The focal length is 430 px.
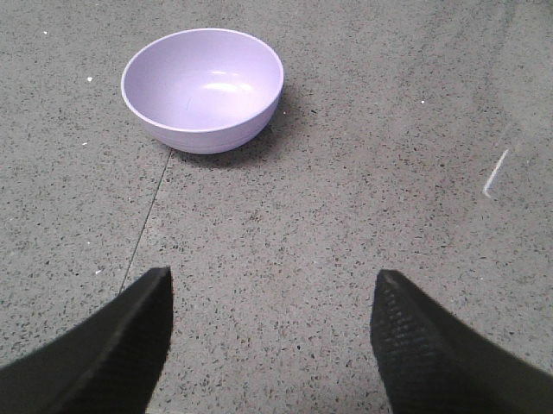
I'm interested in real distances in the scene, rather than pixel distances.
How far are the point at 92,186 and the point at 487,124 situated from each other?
0.36m

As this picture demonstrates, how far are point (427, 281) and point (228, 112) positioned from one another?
8.83 inches

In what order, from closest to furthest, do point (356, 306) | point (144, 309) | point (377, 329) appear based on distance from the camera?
point (144, 309) → point (377, 329) → point (356, 306)

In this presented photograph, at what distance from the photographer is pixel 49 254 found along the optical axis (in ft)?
1.06

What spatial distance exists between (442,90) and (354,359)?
286 millimetres

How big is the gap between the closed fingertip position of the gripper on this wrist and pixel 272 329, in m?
0.18

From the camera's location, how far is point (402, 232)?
1.089ft

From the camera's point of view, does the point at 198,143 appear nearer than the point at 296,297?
No

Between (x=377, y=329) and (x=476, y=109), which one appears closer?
(x=377, y=329)

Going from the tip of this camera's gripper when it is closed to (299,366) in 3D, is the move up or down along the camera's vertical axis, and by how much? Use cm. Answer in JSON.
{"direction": "down", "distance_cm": 8.0}

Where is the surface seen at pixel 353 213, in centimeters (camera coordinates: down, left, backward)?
(1.6, -6.2, -34.3)

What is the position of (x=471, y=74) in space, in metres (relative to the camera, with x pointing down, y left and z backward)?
(-0.124, -0.202, -0.448)

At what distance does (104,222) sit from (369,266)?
20.6cm

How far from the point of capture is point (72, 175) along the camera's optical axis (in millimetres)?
368

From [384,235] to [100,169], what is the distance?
24.4cm

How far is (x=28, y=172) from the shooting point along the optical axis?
37.0 centimetres

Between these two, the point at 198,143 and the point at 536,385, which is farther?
the point at 198,143

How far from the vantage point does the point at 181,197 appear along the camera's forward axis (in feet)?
1.16

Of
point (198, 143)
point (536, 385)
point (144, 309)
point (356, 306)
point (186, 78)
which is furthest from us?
point (186, 78)

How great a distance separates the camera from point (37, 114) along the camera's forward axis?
16.30 inches

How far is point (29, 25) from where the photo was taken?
50.7 centimetres

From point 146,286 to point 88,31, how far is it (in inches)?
19.14

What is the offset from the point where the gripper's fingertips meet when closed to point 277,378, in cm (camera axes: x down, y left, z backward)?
(8.5, -0.1, -14.8)

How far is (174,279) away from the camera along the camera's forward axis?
308 mm

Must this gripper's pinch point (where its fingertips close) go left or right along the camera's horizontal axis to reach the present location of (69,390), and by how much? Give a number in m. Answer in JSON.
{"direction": "left", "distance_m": 0.030}

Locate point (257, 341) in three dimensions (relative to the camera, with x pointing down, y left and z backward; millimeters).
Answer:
(98, 12, -282)

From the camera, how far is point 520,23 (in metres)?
0.51
